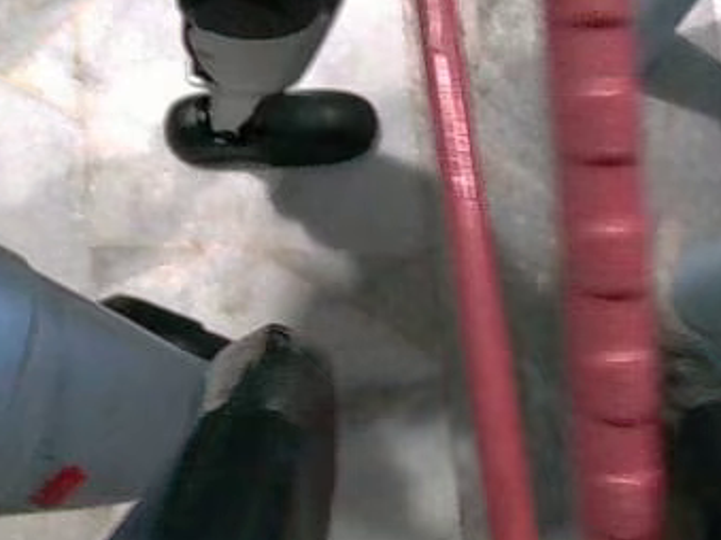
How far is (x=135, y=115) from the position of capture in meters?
0.788

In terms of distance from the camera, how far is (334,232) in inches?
30.33

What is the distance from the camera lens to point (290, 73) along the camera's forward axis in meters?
0.540

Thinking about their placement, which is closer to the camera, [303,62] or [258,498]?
[258,498]

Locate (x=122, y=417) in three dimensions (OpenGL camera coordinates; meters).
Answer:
(-0.082, -0.052, -0.299)

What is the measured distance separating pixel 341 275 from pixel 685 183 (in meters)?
0.336

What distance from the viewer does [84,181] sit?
2.554 ft

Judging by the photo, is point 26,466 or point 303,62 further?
point 303,62

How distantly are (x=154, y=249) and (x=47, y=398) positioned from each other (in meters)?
0.520

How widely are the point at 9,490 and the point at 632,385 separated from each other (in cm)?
23.3

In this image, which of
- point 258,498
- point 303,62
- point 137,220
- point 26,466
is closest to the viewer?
point 258,498

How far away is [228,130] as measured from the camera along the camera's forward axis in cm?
73.5

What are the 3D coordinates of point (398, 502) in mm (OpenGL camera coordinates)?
(34, -206, -747)

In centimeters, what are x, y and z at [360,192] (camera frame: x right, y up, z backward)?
(0.1, 6.8, -77.6)

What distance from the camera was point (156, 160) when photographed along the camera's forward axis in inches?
30.74

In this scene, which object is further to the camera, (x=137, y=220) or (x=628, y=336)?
(x=137, y=220)

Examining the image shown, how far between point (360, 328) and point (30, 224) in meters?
0.305

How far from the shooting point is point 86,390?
0.276m

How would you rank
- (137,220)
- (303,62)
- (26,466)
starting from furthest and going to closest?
(137,220), (303,62), (26,466)

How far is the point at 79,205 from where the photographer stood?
2.542ft

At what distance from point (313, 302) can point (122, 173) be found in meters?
0.206

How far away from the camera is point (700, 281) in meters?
0.743

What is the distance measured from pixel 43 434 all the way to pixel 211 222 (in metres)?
0.521
